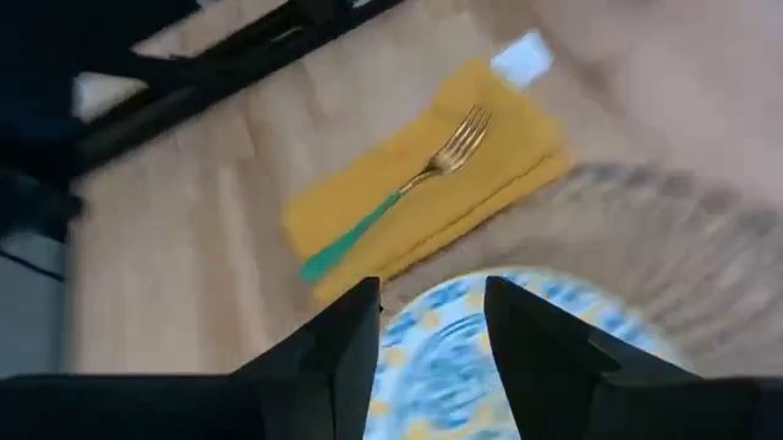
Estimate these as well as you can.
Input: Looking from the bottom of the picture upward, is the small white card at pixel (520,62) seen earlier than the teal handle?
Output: No
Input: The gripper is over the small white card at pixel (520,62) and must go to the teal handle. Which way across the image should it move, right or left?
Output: Left
